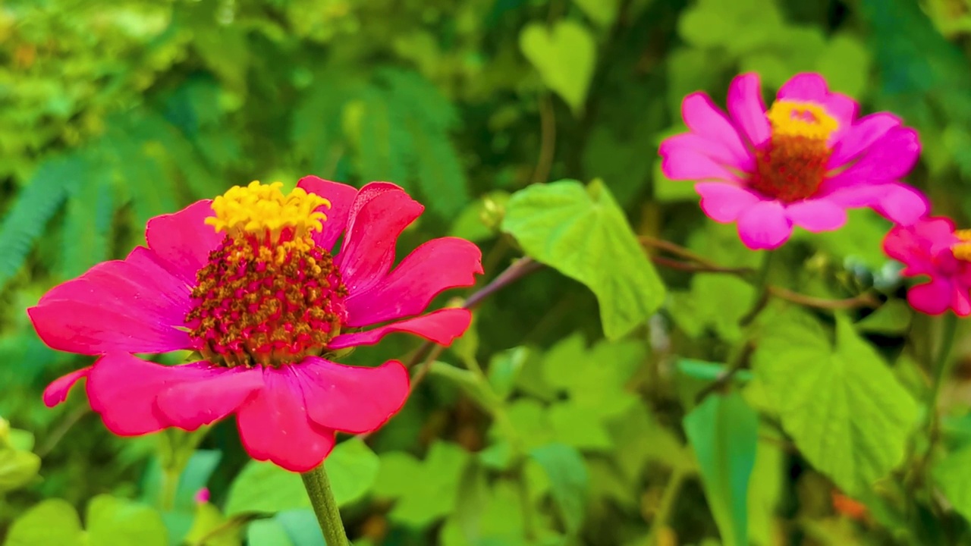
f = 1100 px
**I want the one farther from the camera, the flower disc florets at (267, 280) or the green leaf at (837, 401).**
Probably the green leaf.

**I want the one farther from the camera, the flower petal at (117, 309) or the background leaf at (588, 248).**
Probably the background leaf.

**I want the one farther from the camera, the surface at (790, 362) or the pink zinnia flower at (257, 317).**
Probably the surface at (790, 362).

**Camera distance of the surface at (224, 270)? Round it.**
Its depth is about 15 cm.

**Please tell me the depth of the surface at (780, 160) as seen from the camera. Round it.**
Roughly 17 cm from the viewpoint.

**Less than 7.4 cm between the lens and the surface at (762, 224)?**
No.

